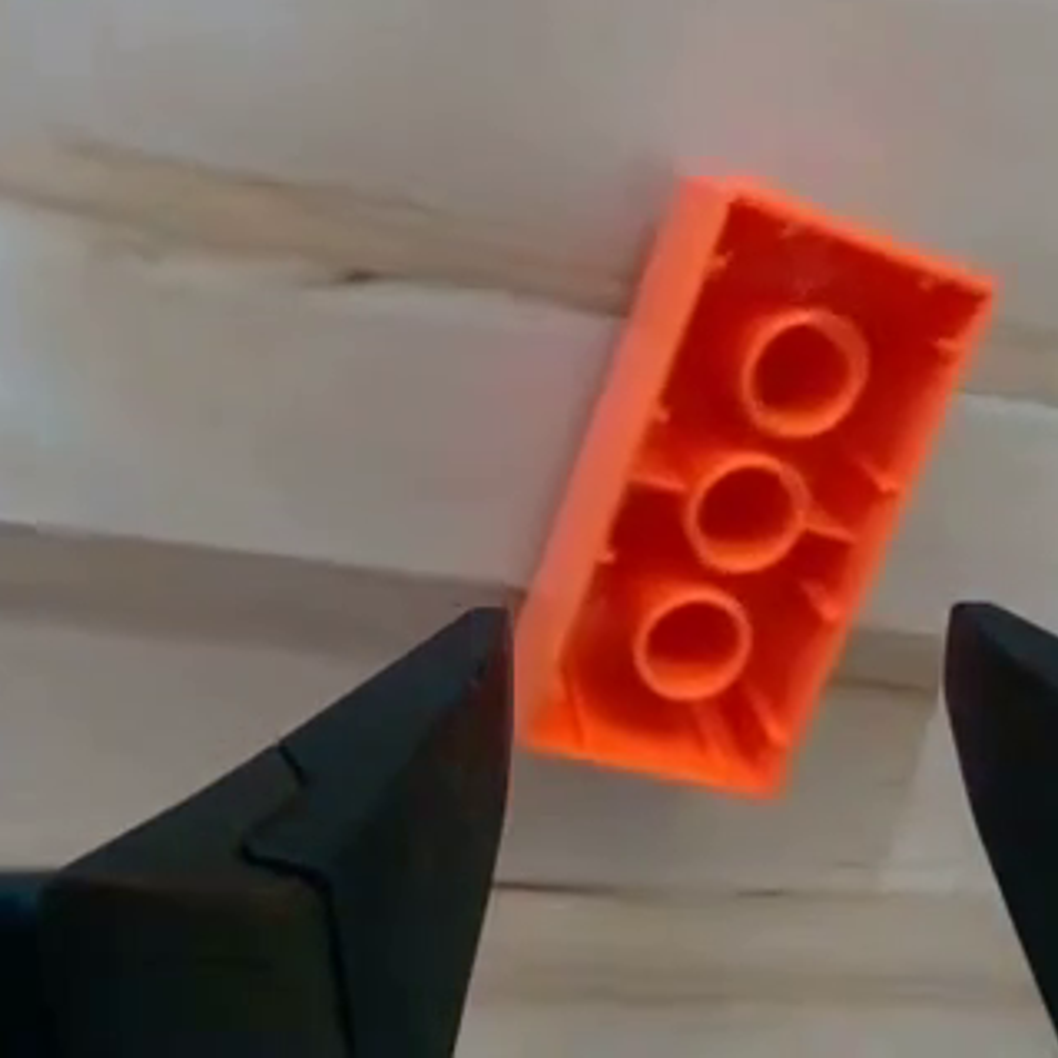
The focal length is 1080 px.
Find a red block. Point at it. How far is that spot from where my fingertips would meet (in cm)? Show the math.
Where the fingertips would meet: at (745, 646), depth ≈ 10.9 cm
Red block: at (757, 489), depth ≈ 12.3 cm
Forward = object depth − fingertip depth = 12.3 − 10.9 = 1.4 cm
Right of the fingertips ≈ 0.3 cm
Down from the fingertips ≈ -1.6 cm
Distance = √(forward² + right² + down²) = √(1.4² + 0.3² + (-1.6)²) = 2.1 cm
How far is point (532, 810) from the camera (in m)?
0.147
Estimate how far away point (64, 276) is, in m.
0.115
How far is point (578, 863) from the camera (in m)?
0.151
